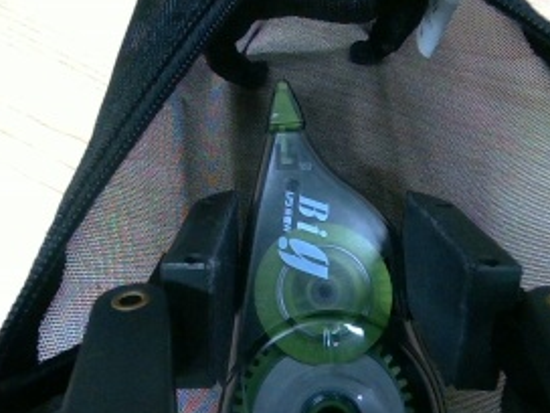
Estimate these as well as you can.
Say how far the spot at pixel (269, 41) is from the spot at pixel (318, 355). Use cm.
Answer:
Roughly 11.5 cm in a straight line.
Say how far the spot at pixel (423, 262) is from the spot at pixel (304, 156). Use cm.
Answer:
Roughly 3.2 cm in a straight line.
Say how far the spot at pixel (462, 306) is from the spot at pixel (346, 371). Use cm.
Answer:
Roughly 2.3 cm in a straight line.
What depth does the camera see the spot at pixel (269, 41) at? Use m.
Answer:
0.156 m or so.
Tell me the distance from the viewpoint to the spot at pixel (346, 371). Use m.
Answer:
Roughly 0.078 m from the viewpoint.
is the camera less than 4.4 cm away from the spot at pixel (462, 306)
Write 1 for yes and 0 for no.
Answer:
0
